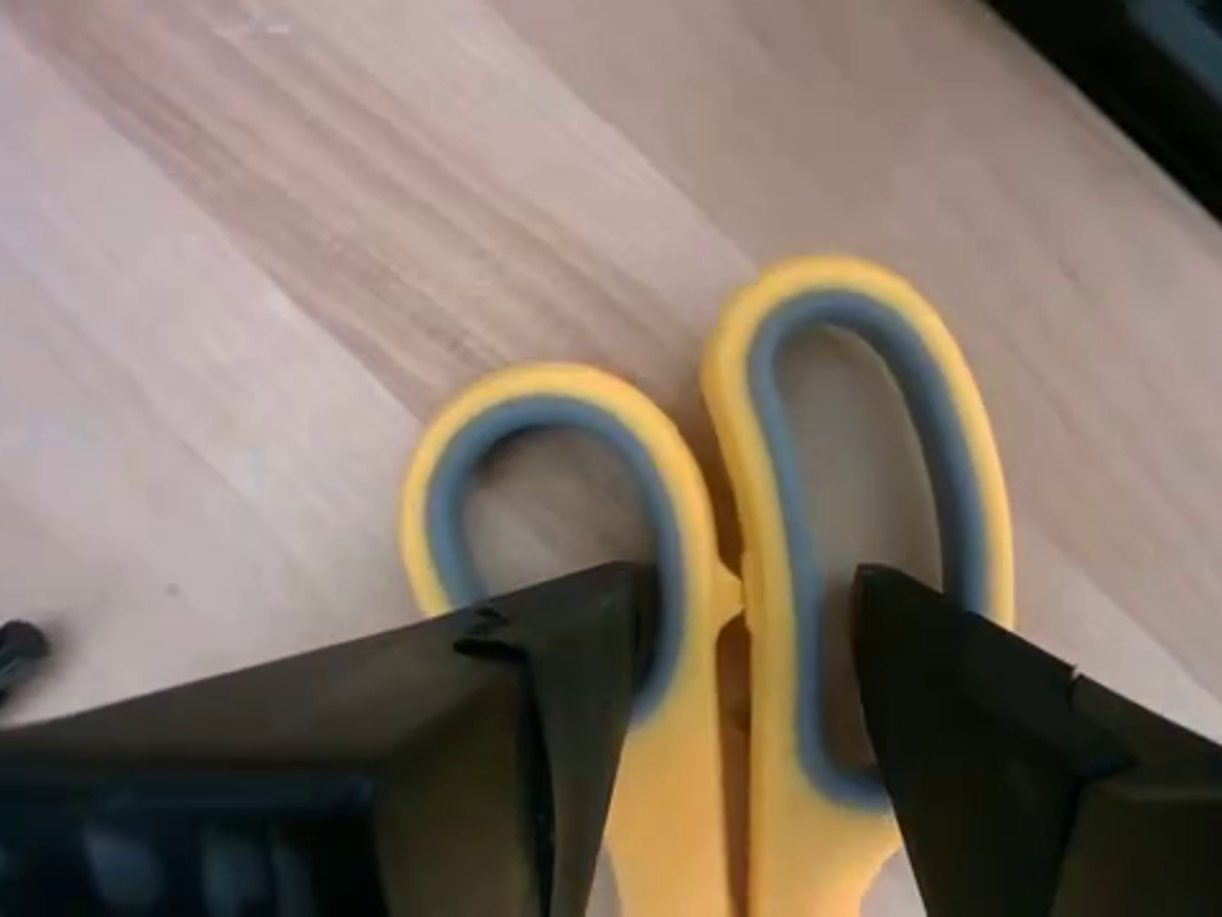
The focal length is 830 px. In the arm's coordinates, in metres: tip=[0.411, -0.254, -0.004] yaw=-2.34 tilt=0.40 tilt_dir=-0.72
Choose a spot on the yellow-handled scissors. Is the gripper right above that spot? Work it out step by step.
Yellow-handled scissors: pixel (787, 485)
Spot straight below the gripper: (720, 610)
Offset right in the picture ~ 0.008 m
Offset up in the picture ~ 0.016 m
Picture right, in the arm's axes = (cos(yaw), sin(yaw)) = (cos(-2.34), sin(-2.34)) = (-0.696, -0.718)
Picture up, in the arm's axes = (-sin(yaw), cos(yaw)) = (0.718, -0.696)
Move = offset right * picture right + offset up * picture up = 0.008 * (-0.696, -0.718) + 0.016 * (0.718, -0.696) = (0.006, -0.017) m
Goal = tip + move = (0.411, -0.254) + (0.006, -0.017) = (0.417, -0.271) m
Distance to move = sqrt(0.006**2 + (-0.017)**2) = 0.018 m
Lined up (within 0.02 m)? 0.018 < 0.02, so yes
